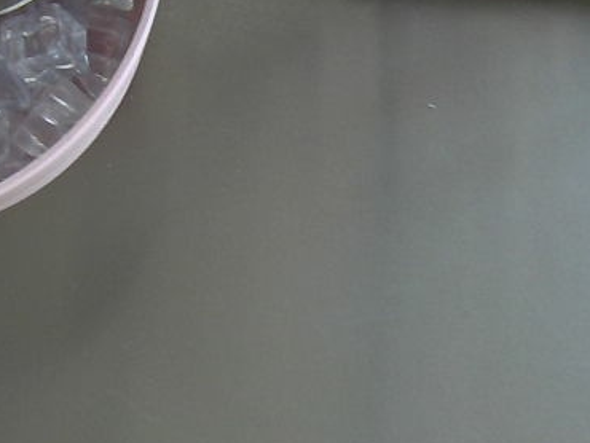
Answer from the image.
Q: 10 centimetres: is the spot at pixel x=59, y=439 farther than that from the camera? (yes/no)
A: yes
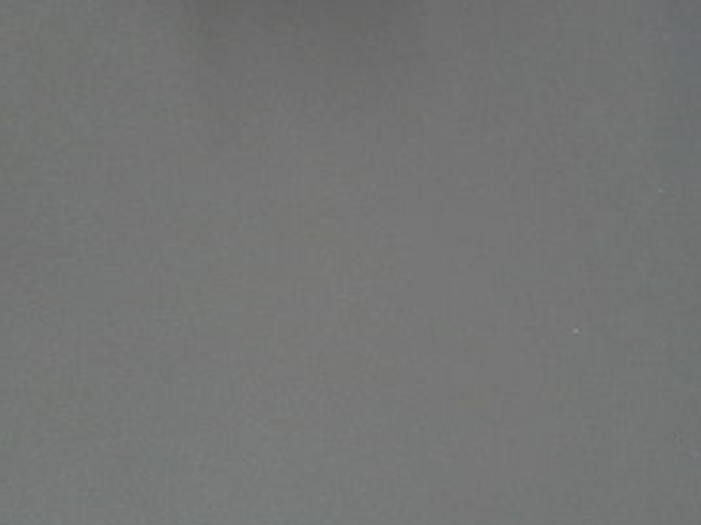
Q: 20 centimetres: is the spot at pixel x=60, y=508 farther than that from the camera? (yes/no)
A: yes
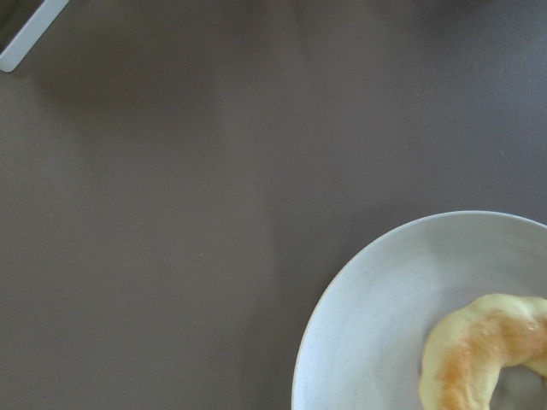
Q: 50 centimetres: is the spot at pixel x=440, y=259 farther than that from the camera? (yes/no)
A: no
